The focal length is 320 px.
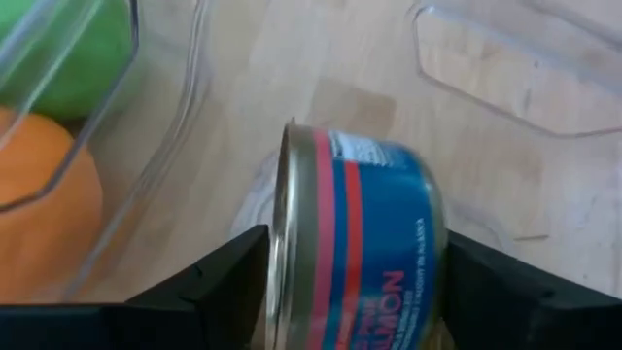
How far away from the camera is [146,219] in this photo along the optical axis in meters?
0.149

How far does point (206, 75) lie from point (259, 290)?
12.5 centimetres

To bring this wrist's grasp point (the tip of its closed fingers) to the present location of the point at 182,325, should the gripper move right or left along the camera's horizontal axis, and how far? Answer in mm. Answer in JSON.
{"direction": "left", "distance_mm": 32}

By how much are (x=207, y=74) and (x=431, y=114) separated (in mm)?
125

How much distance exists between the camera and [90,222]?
0.379ft

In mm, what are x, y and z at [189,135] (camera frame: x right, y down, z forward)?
(-64, -22, 160)

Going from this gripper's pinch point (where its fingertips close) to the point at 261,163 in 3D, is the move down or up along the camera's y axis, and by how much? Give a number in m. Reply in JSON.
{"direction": "up", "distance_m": 0.027}

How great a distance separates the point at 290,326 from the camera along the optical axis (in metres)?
0.074

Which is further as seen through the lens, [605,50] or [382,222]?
[605,50]

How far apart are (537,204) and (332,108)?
0.122m

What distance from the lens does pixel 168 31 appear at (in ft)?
0.567

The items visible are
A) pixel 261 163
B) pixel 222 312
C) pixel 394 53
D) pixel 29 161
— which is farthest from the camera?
pixel 394 53

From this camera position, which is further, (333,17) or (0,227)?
(333,17)

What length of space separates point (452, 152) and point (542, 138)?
0.056m

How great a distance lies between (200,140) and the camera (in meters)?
0.160

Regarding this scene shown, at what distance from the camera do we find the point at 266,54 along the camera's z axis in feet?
0.574

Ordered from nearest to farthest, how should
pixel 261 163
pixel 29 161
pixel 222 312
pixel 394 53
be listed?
pixel 222 312 → pixel 29 161 → pixel 261 163 → pixel 394 53

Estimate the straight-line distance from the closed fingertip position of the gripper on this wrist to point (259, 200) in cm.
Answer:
6.0

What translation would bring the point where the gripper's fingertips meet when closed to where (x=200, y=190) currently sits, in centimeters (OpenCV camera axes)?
(-6.6, -1.4, 4.5)

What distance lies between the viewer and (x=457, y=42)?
0.188 m

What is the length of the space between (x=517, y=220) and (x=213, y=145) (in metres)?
0.163

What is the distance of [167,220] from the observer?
0.492ft

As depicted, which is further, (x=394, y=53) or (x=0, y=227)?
(x=394, y=53)

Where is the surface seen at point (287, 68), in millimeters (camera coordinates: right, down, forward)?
(-15, -61, 174)

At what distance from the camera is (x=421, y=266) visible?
77mm

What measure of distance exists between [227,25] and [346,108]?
0.270ft

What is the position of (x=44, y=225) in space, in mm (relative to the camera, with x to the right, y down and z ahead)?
(-83, 14, 96)
